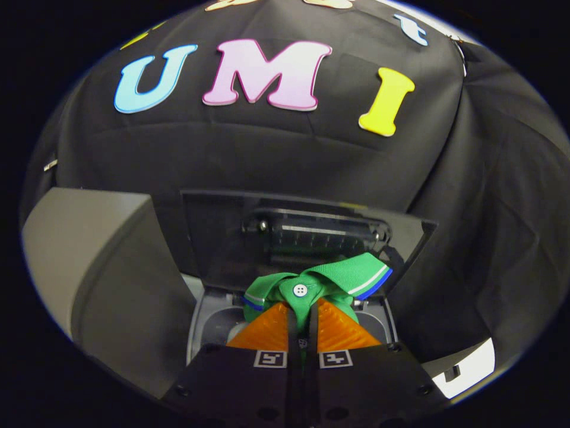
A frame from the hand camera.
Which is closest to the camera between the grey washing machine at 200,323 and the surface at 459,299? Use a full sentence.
Checking the grey washing machine at 200,323 against the surface at 459,299, the one with less depth is the grey washing machine at 200,323.
